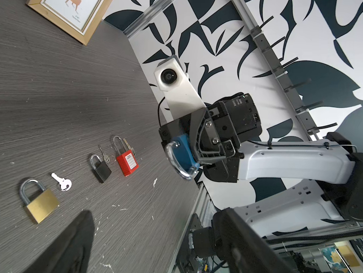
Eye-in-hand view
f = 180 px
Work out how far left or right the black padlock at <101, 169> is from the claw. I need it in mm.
left 102
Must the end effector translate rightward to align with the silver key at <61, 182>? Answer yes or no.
No.
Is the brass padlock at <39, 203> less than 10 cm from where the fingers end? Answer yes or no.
No.
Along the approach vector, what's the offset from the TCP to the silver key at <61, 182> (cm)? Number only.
14.7
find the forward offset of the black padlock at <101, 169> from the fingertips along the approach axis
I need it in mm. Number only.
206
